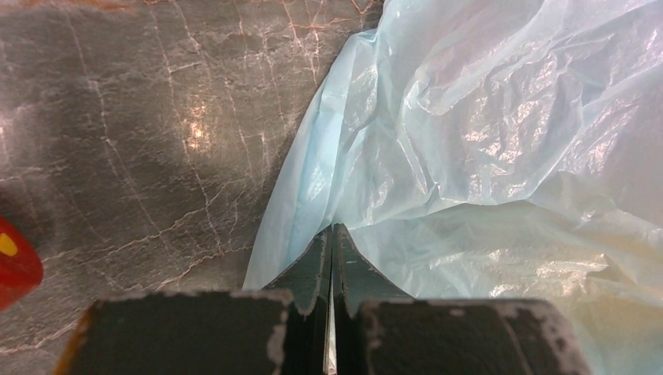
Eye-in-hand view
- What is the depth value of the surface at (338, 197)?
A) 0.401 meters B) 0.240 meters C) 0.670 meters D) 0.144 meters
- D)
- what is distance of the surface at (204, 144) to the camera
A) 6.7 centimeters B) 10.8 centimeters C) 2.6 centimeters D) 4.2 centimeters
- B)
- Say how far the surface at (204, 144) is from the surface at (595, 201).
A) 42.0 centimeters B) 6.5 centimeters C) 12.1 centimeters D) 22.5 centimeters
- D)
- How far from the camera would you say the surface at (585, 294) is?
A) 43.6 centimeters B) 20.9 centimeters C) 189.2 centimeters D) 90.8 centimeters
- B)
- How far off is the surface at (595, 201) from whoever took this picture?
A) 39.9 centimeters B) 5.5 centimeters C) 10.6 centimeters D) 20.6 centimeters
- D)
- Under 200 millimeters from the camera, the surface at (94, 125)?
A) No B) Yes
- B)
